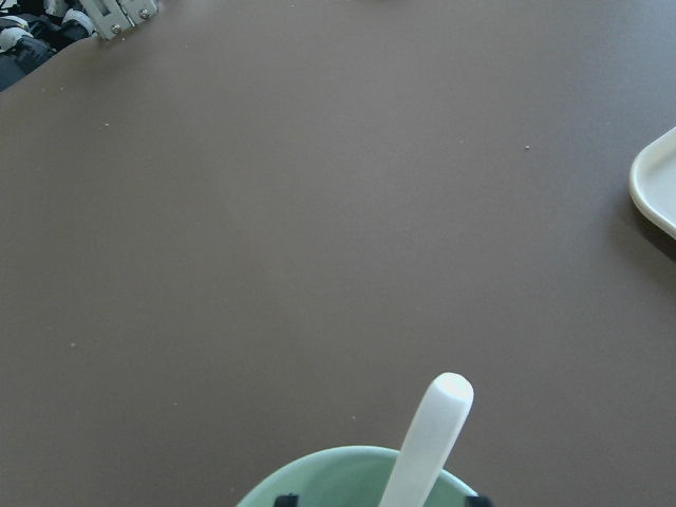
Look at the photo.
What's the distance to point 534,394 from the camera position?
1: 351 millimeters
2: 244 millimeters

2

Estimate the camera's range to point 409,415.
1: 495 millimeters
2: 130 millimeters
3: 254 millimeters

3

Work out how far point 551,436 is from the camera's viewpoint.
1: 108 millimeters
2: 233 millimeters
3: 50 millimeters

2

